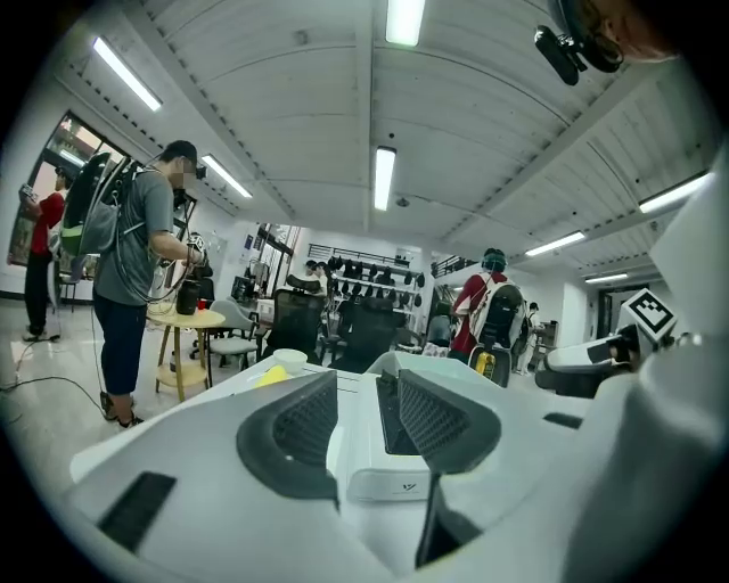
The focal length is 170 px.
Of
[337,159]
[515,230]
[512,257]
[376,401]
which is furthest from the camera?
[512,257]

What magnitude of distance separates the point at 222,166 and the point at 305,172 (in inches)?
49.06

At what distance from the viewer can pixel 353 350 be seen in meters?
1.669

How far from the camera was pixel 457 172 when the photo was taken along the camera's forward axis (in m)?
1.810

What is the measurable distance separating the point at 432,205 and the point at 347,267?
1861 millimetres

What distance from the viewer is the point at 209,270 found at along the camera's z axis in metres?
1.840

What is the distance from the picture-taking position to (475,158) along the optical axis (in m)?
1.498

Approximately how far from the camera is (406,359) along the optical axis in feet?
1.130

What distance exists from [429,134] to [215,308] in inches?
107.99

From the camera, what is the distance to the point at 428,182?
2159 mm

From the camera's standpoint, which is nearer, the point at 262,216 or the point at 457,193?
the point at 457,193

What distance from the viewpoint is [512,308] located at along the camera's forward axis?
3.416 feet

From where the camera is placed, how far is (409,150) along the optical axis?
1676 millimetres

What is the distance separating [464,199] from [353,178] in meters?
1.739

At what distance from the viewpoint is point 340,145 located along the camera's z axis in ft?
5.663

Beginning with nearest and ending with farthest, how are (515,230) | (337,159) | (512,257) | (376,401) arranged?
(376,401), (337,159), (515,230), (512,257)

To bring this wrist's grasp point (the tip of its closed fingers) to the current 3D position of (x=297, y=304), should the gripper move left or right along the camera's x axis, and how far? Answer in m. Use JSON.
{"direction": "left", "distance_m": 0.656}

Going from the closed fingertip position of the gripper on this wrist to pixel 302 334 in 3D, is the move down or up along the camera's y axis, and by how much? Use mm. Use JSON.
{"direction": "down", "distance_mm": 373}

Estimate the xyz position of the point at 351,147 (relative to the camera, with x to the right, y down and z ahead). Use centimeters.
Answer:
(-16.7, -174.6, 174.9)

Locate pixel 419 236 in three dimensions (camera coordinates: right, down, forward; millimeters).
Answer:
(1298, -1281, 3893)

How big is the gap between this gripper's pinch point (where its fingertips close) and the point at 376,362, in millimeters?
831

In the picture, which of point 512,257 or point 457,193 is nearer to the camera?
point 457,193

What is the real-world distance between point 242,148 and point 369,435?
10.638ft

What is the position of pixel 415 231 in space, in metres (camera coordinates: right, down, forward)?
(1.166, -1.362, 3.815)

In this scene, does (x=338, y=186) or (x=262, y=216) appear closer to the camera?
(x=338, y=186)

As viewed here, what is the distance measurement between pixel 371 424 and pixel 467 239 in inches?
167.13

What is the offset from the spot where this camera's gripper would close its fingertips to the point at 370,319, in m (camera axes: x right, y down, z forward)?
(0.051, 0.251, 1.649)
